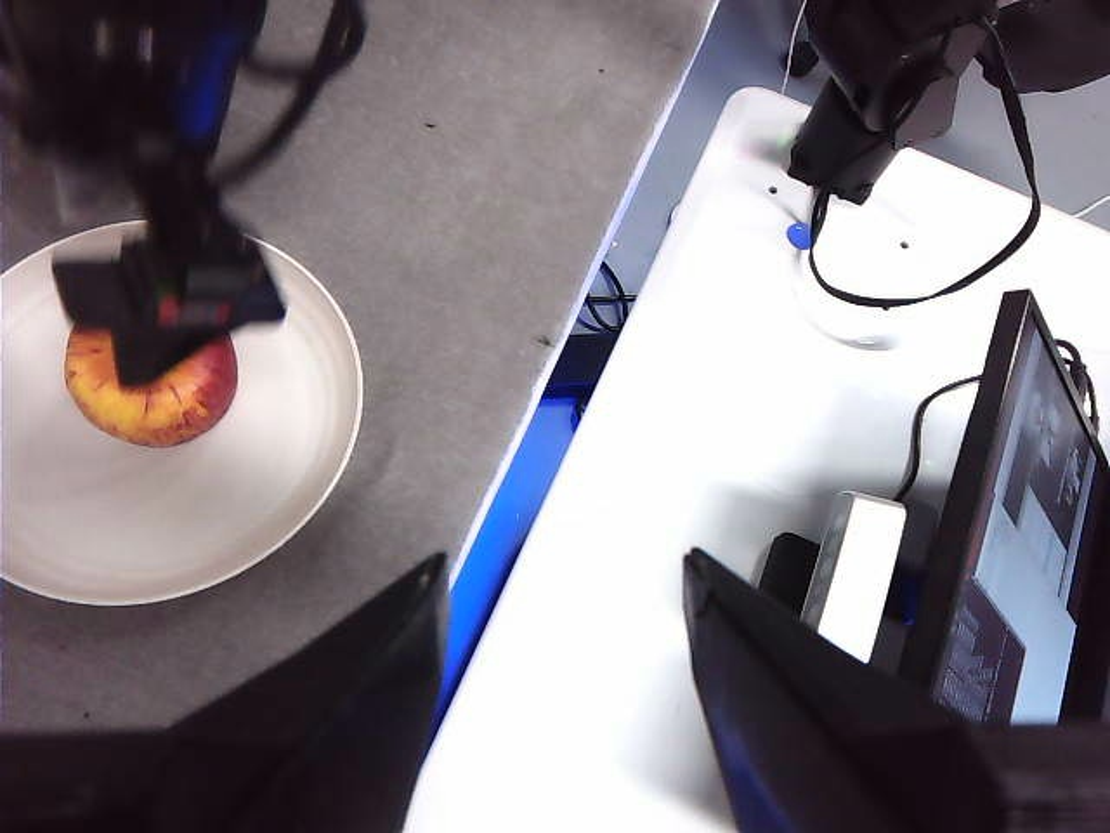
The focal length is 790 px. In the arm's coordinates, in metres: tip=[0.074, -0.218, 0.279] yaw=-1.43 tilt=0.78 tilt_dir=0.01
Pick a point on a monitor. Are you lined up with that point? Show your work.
Monitor: pixel (1024, 523)
Going straight down, the gripper lands at: (498, 700)
Offset right in the image ≈ 0.217 m
Offset up in the image ≈ 0.065 m
Image right, in the arm's axes = (cos(yaw), sin(yaw)) = (cos(-1.43), sin(-1.43)) = (0.140, -0.990)
Image up, in the arm's axes = (-sin(yaw), cos(yaw)) = (0.990, 0.140)
Move = offset right * image right + offset up * image up = 0.217 * (0.140, -0.990) + 0.065 * (0.990, 0.140) = (0.095, -0.206) m
New position = tip + move = (0.074, -0.218) + (0.095, -0.206) = (0.169, -0.424) m
Length of the move = sqrt(0.095^2 + (-0.206)^2) = 0.227 m
Lined up (within 0.02 m)? 0.227 >= 0.02, so no
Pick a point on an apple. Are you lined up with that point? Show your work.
Apple: pixel (153, 387)
Going straight down, the gripper lands at: (498, 700)
Offset right in the image ≈ -0.159 m
Offset up in the image ≈ 0.126 m
Image right, in the arm's axes = (cos(yaw), sin(yaw)) = (cos(-1.43), sin(-1.43)) = (0.140, -0.990)
Image up, in the arm's axes = (-sin(yaw), cos(yaw)) = (0.990, 0.140)
Move = offset right * image right + offset up * image up = -0.159 * (0.140, -0.990) + 0.126 * (0.990, 0.140) = (0.102, 0.175) m
New position = tip + move = (0.074, -0.218) + (0.102, 0.175) = (0.176, -0.043) m
Length of the move = sqrt(0.102^2 + 0.175^2) = 0.203 m
Lined up (within 0.02 m)? 0.203 >= 0.02, so no
